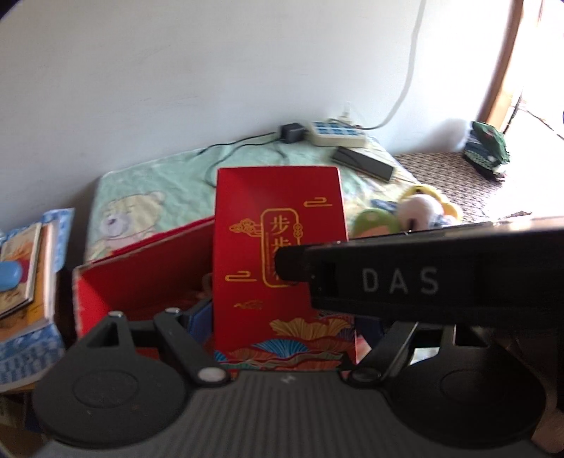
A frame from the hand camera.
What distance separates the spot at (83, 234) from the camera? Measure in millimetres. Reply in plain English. 598 mm or so.
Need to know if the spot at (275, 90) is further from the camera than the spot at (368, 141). no
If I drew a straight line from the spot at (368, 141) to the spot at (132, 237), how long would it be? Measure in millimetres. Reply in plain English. Close to 670 mm.
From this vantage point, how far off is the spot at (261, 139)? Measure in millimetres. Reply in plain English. Close to 664 mm.
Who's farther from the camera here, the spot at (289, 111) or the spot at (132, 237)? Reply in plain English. I'd go with the spot at (289, 111).
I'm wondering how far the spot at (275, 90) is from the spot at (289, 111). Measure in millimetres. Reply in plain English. Around 80 mm, point to point.
